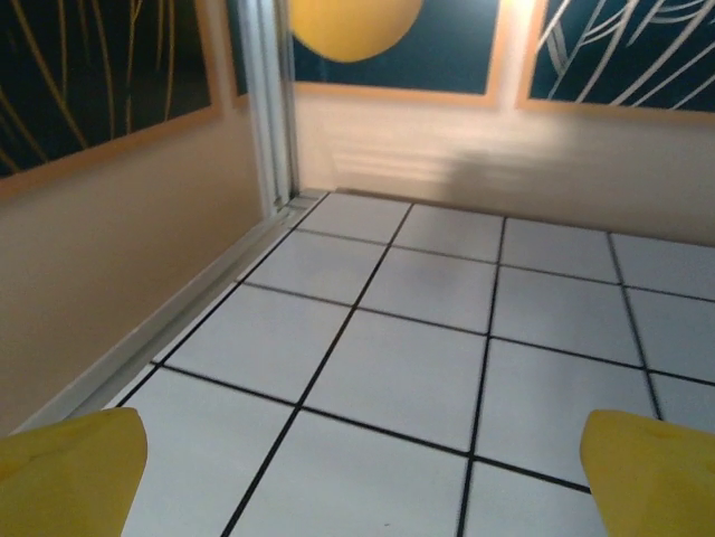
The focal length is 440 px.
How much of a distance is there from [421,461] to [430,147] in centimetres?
35.9

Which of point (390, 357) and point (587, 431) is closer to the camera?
point (587, 431)

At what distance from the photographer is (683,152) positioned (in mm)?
414

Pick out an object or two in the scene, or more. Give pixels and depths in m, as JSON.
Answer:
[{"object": "side wall", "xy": [101, 280], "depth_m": 0.329}]

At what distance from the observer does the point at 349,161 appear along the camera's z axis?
53.5 cm

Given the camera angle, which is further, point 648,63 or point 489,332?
point 648,63

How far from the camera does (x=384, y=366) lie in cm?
28.4

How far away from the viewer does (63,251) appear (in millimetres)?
298

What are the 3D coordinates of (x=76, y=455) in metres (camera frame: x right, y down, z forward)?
(-0.047, 0.031, 0.073)

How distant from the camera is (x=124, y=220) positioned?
1.131 ft

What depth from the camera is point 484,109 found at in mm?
456

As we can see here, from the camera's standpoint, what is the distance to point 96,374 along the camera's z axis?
33.1 centimetres

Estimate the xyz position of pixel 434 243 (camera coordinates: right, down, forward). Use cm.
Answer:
(7.4, -2.6, 42.0)

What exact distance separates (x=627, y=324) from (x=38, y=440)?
352mm

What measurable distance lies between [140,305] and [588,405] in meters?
0.34

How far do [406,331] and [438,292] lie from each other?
5.6 centimetres

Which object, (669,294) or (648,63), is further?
(648,63)

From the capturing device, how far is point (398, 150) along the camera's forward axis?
50.8 cm
